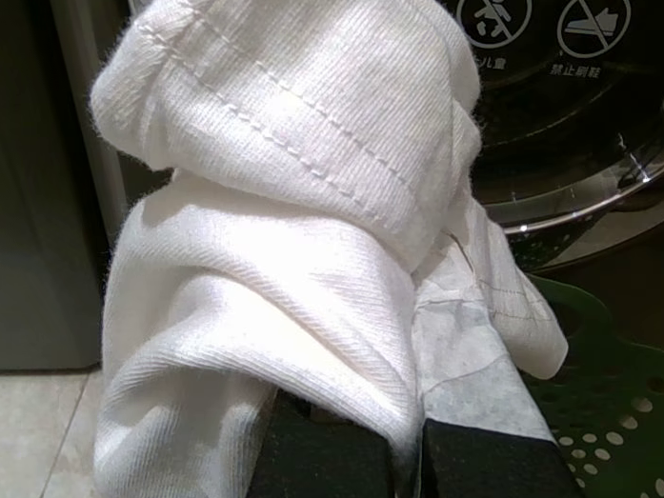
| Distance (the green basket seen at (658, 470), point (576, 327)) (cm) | 17.9 |
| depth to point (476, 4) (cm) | 43.3 |
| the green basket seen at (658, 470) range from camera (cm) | 58.6 |
